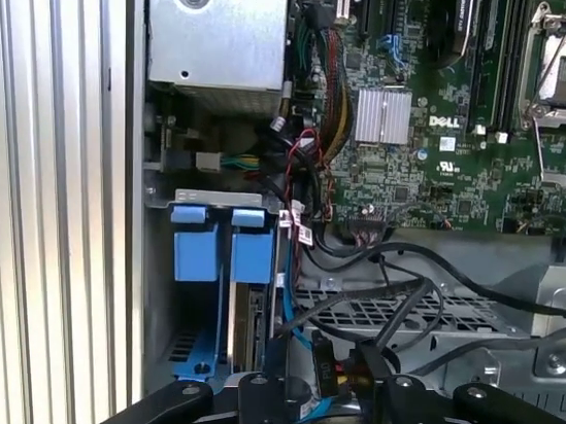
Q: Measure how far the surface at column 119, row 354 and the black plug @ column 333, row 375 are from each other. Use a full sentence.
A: Measured point to point, the surface at column 119, row 354 and the black plug @ column 333, row 375 are 28.9 centimeters apart.
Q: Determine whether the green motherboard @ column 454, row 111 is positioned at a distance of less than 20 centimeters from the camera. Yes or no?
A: No.
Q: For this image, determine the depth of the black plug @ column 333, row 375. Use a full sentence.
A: From where the picture was taken, the black plug @ column 333, row 375 is about 16.0 centimeters away.
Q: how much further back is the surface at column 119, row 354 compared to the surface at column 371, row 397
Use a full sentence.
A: The difference in camera distance, the surface at column 119, row 354 minus the surface at column 371, row 397, is 26.4 centimeters.
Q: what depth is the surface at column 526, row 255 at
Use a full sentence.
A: The surface at column 526, row 255 sits 37.6 centimeters from the camera.
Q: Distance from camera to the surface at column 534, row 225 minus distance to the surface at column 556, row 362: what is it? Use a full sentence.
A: From the viewpoint, the surface at column 534, row 225 is farther than the surface at column 556, row 362 by approximately 6.9 centimeters.
